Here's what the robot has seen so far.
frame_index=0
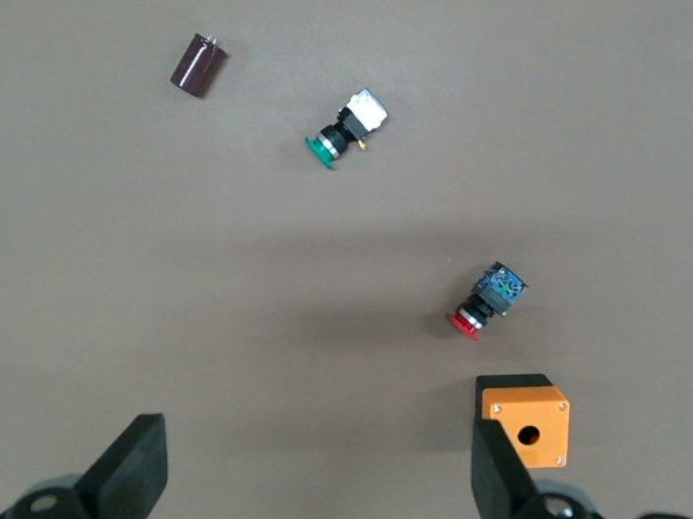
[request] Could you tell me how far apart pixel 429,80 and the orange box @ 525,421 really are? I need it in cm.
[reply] 34.5 centimeters
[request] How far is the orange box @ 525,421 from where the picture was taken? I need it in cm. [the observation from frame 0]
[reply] 50.9 centimeters
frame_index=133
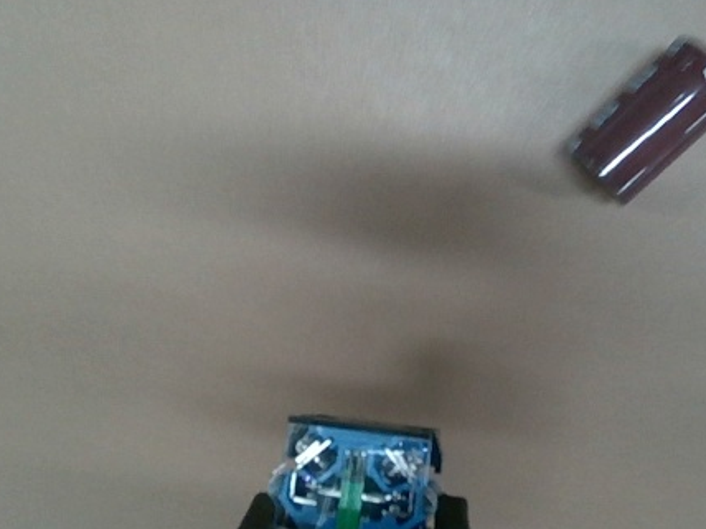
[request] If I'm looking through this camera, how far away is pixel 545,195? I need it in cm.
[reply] 23.6 centimeters
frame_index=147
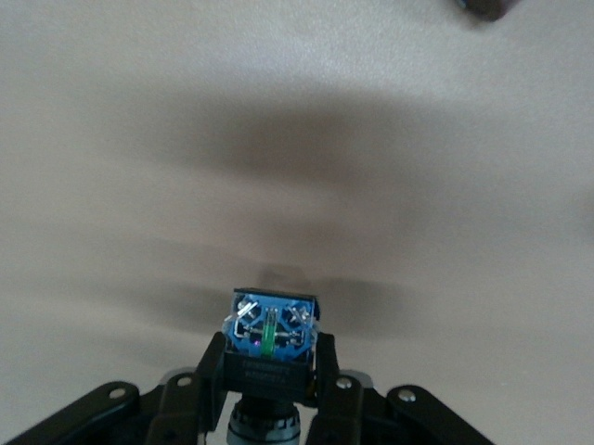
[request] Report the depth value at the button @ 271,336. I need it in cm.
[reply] 13.9 centimeters
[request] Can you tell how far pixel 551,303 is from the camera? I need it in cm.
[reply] 17.2 centimeters
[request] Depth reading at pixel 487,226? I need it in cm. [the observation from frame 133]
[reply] 24.2 centimeters
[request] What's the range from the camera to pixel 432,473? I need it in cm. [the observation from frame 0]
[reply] 59.1 centimeters
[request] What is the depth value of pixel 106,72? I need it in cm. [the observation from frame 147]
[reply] 14.9 centimeters
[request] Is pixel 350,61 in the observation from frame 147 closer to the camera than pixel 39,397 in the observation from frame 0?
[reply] yes
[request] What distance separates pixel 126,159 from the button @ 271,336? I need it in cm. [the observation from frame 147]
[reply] 10.2 centimeters
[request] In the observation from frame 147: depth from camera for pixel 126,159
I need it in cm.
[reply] 16.2 centimeters
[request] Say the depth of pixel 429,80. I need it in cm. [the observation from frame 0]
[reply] 49.8 centimeters
